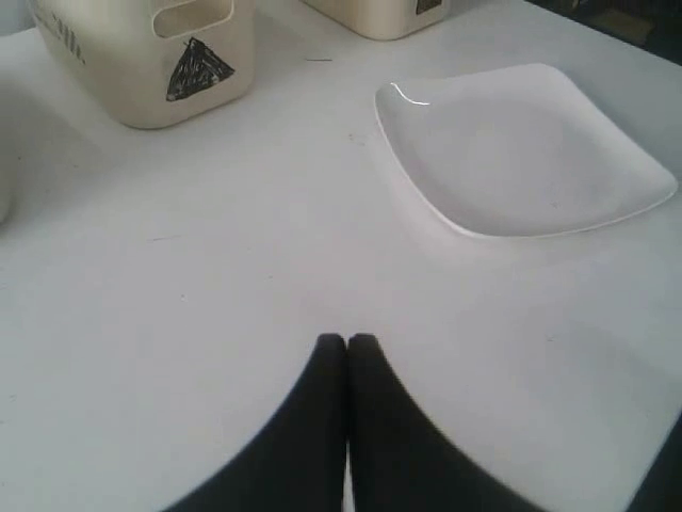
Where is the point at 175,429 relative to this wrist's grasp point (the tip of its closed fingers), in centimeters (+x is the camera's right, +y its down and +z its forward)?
(-10.1, 8.6, 19.9)

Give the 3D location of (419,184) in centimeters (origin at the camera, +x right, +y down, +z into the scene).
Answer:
(7.3, -4.4, 47.9)

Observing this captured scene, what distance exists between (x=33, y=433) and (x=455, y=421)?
0.253 metres

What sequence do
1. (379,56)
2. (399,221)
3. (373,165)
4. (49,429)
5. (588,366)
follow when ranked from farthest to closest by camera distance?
(379,56) → (373,165) → (399,221) → (588,366) → (49,429)

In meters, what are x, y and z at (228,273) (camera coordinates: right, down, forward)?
(-0.085, 0.031, 0.402)

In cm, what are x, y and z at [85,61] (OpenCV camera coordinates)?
(-23.0, -15.5, 48.0)

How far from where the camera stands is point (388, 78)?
0.609 m

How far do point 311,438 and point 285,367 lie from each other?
0.924 ft

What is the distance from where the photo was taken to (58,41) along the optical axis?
1.703 feet

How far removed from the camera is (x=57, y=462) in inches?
11.89

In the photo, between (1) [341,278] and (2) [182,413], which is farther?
(1) [341,278]

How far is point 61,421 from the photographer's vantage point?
0.318 meters

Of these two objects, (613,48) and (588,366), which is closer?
(588,366)

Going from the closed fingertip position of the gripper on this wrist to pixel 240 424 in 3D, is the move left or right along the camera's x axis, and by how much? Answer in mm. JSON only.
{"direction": "left", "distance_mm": 62}

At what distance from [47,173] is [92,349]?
0.198 metres

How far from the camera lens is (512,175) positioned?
1.628ft

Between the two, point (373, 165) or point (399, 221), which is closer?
point (399, 221)

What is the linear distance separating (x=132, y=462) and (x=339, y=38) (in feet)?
1.771

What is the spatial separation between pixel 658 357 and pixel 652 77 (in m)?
0.419

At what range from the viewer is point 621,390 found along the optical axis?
13.75 inches

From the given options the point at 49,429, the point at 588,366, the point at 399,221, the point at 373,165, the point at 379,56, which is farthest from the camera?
the point at 379,56

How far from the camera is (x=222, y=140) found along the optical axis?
0.514 m

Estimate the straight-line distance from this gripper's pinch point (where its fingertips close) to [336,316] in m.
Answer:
0.261

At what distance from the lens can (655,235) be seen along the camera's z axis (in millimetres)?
450

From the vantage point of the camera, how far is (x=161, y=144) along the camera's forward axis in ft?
1.659

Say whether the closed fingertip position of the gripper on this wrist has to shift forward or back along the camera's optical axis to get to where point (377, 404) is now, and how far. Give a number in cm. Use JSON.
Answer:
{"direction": "back", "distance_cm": 3.4}

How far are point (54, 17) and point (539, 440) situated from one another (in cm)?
52.0
